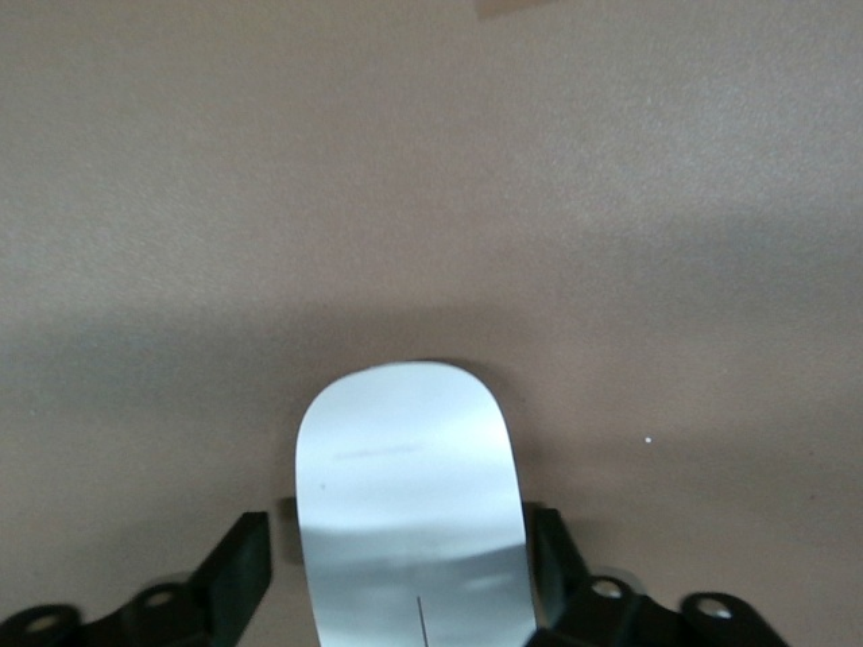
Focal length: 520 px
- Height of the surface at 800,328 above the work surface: 0 cm
